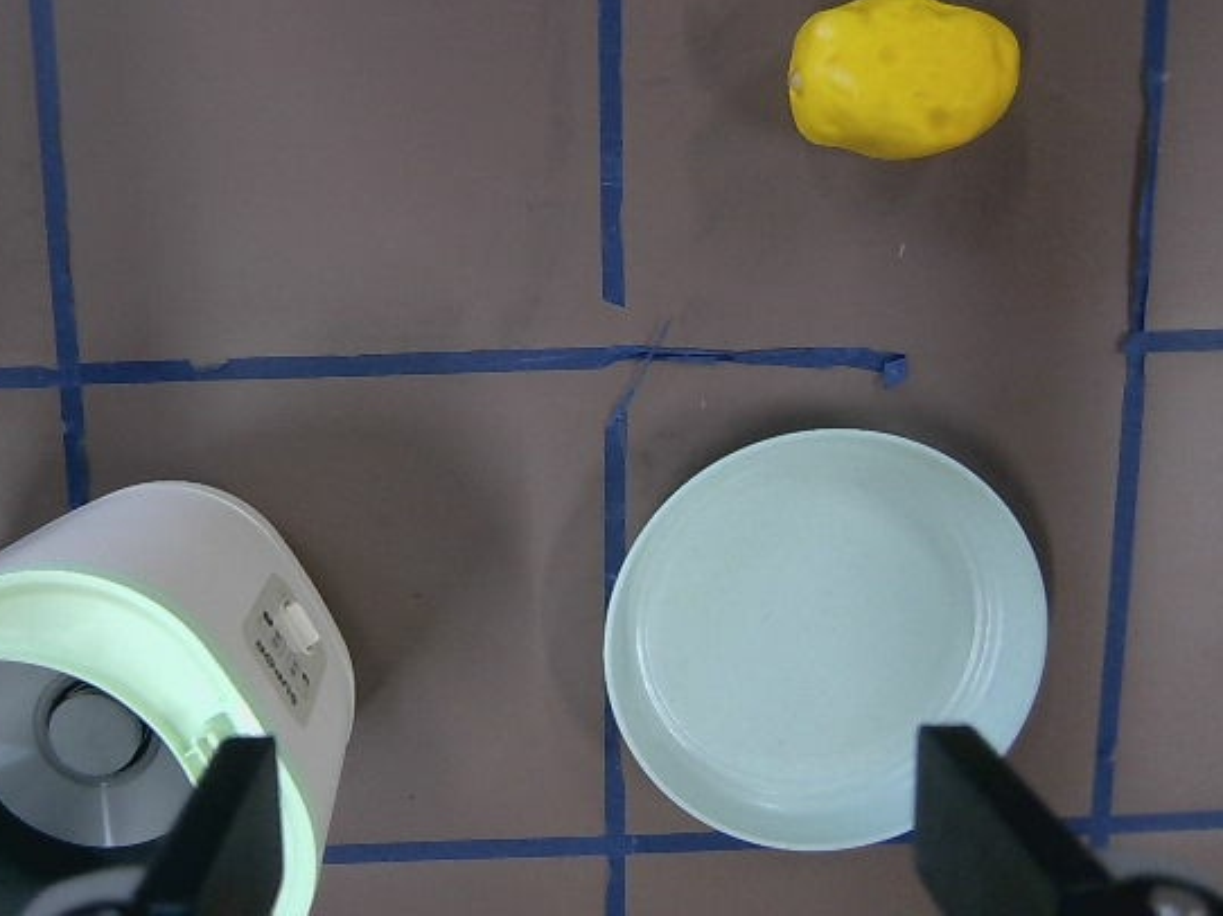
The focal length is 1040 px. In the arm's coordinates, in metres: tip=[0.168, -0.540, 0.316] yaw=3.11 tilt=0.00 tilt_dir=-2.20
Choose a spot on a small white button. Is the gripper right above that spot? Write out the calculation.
Small white button: at (301, 628)
Where the gripper would land: (540, 439)
Error right in the picture ≈ -0.097 m
Error up in the picture ≈ -0.064 m
Picture right, in the arm's axes = (cos(yaw), sin(yaw)) = (cos(3.11), sin(3.11)) = (-1.000, 0.032)
Picture up, in the arm's axes = (-sin(yaw), cos(yaw)) = (-0.032, -1.000)
Move = error right × picture right + error up × picture up = -0.097 × (-1.000, 0.032) + (-0.064) × (-0.032, -1.000) = (0.099, 0.061) m
Target = tip + move = (0.168, -0.540) + (0.099, 0.061) = (0.267, -0.479) m
Distance to move = √(0.099² + 0.061²) = 0.116 m
Lined up (within 0.02 m)? 0.116 ≥ 0.02, so no
